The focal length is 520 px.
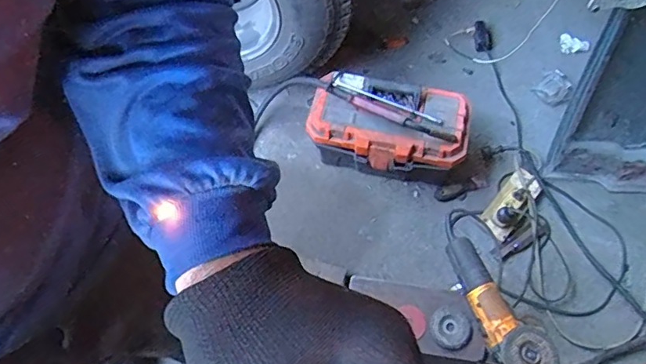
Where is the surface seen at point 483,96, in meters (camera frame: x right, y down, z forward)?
(0.475, -0.252, 1.509)

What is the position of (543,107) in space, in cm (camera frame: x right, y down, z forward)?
(63.4, -21.3, 145.8)

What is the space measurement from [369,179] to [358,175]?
0.03 metres

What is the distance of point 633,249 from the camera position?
1336 millimetres

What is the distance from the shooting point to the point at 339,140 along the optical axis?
4.135 feet

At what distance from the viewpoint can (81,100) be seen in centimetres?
31.9

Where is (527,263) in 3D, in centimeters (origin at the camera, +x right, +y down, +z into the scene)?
(51.7, 20.5, 130.6)

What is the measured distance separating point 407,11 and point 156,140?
1531 millimetres

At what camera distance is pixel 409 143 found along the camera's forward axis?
1233mm

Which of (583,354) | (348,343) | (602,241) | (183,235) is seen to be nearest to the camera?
(348,343)

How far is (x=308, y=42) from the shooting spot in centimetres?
126.7

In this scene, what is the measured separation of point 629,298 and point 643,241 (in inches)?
6.94

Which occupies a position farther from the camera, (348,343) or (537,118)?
(537,118)

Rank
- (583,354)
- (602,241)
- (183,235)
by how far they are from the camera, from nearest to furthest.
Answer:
(183,235), (583,354), (602,241)

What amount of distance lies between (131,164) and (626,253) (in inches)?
54.85

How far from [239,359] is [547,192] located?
4.367 feet

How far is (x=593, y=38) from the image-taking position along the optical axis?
1.44m

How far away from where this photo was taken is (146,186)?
262mm

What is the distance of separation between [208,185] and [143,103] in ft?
0.23

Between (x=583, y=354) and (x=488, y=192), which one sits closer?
(x=583, y=354)

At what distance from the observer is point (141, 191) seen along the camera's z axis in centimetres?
26.1

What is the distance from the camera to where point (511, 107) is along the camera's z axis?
1.47 metres

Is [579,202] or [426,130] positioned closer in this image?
[426,130]
